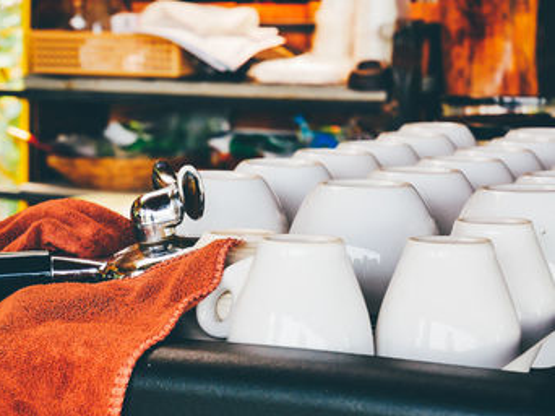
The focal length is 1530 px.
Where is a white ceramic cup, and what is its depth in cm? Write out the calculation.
Position in the image: (294, 298)
Edges: (200, 304), (362, 299)
Size in pixels = √((362 - 200)² + (304 - 299)²) = 162 px
Actual size ≈ 7.6 cm
Depth = focal length · actual size / size in pixels = 1530 · 7.6 / 162 = 71.8 cm
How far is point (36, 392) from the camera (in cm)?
72.1
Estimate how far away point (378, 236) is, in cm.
78.8
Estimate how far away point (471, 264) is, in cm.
71.1
